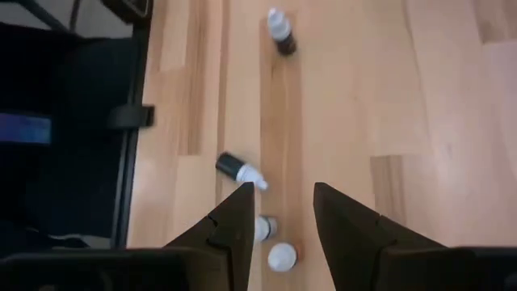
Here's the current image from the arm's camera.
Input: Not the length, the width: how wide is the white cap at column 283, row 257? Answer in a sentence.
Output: To grasp the white cap at column 283, row 257, the gripper must open about 0.019 metres.
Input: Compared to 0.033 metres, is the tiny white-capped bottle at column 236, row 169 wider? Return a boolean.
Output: False
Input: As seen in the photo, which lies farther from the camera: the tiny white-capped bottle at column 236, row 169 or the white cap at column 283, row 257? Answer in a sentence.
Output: Of the two, the tiny white-capped bottle at column 236, row 169 and the white cap at column 283, row 257, the farther is the tiny white-capped bottle.
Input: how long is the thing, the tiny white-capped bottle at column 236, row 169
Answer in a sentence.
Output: Along its longest axis, the tiny white-capped bottle at column 236, row 169 measures 0.049 metres.
